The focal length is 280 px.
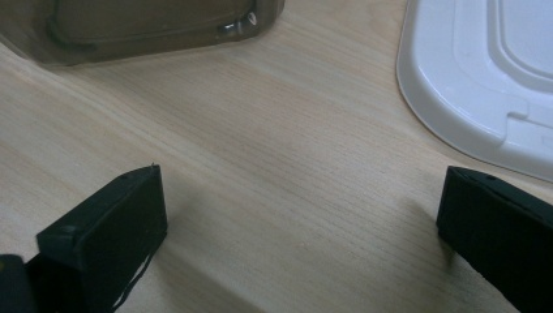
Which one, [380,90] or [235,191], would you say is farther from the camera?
[380,90]

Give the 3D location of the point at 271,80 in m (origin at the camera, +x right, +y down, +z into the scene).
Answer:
(-0.002, -0.034, 0.126)

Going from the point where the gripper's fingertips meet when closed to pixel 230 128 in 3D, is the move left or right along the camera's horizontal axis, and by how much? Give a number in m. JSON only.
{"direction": "left", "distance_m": 0.027}

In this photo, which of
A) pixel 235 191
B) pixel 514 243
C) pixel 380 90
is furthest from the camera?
pixel 380 90

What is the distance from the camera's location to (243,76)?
127 mm

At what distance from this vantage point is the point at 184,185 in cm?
10.4

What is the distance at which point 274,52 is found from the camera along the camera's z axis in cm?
13.4

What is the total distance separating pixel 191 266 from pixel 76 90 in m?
0.094

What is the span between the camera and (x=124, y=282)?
0.063m

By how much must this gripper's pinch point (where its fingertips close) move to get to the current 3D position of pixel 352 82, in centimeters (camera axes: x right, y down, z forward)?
(2.5, -3.9, 1.3)

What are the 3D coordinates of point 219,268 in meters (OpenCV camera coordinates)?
(-0.018, 0.036, 0.091)

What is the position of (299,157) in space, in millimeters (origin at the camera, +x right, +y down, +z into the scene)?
(9, 0, 109)

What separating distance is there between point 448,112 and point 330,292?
0.077 meters

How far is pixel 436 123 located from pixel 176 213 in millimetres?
104

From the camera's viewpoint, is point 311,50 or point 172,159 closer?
point 172,159

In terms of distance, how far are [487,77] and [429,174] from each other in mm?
50

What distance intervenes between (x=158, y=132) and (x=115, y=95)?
0.029m

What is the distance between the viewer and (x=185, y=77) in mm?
127

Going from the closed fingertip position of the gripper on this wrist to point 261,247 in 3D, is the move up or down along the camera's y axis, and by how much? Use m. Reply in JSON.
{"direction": "down", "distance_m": 0.024}

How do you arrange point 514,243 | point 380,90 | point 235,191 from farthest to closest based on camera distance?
point 380,90
point 235,191
point 514,243

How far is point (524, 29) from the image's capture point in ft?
0.410

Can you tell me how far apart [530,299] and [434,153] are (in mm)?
59

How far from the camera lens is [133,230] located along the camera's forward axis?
6.5 cm

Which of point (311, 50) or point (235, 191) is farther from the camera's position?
point (311, 50)

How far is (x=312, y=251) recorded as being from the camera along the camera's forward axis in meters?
0.093

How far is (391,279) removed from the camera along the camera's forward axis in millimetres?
89

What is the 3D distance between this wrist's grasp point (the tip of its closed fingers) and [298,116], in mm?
23
